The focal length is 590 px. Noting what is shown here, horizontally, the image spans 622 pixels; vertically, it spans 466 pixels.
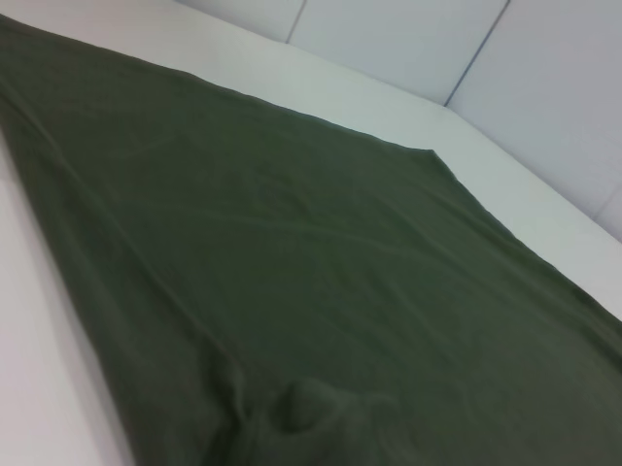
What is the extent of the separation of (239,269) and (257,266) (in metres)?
0.01

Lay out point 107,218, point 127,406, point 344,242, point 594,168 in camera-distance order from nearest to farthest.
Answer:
point 127,406
point 107,218
point 344,242
point 594,168

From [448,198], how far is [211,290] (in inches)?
15.40

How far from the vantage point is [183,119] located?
48.1 centimetres

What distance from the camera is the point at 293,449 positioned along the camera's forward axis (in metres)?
0.24

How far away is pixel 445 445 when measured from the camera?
0.28 m

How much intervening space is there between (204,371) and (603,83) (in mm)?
905

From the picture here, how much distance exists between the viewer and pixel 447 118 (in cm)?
106.4

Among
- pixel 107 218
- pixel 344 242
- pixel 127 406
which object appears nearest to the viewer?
pixel 127 406

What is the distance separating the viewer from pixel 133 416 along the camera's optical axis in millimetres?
217

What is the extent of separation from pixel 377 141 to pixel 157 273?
451 millimetres

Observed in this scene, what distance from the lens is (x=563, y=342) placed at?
0.45 metres

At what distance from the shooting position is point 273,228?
0.39 meters

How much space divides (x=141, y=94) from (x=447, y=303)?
292mm

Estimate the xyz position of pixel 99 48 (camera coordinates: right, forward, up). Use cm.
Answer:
(-18.0, 52.4, 16.6)

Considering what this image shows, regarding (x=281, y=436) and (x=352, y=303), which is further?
(x=352, y=303)

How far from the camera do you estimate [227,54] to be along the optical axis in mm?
727

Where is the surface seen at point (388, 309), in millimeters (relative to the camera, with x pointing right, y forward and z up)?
(52, 372, -45)

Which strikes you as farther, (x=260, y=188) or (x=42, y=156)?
(x=260, y=188)

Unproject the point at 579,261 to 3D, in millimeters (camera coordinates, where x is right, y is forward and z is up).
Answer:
(311, 678, -28)

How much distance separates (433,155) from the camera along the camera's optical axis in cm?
72.9

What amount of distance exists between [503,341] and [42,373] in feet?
0.99
